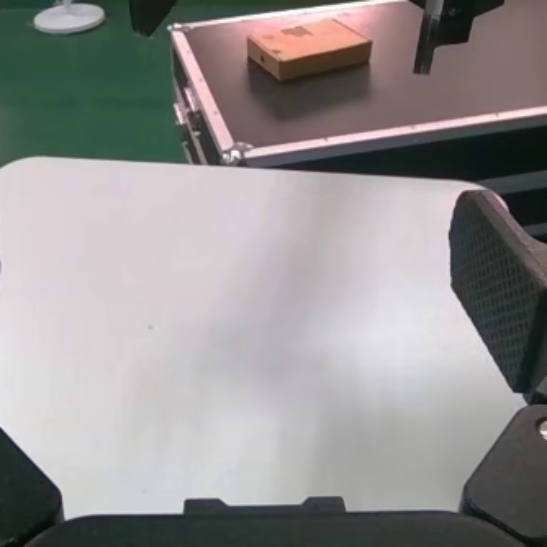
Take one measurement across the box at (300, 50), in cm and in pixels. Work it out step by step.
True size ≈ 27.0 cm
Opposite edges: (253, 61), (361, 36)
Size in the image = √((361 − 253)² + (61 − 36)²) = 111 px
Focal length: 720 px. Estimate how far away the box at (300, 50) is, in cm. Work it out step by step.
Distance = focal length × true size / size in the image = 720 × 27.0 / 111 = 175.1 cm
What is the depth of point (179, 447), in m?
0.511
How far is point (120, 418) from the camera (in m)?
0.535
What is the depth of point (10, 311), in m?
0.629
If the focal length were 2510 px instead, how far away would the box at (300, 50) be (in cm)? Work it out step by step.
Distance = focal length × true size / size in the image = 2510 × 27.0 / 111 = 610.5 cm
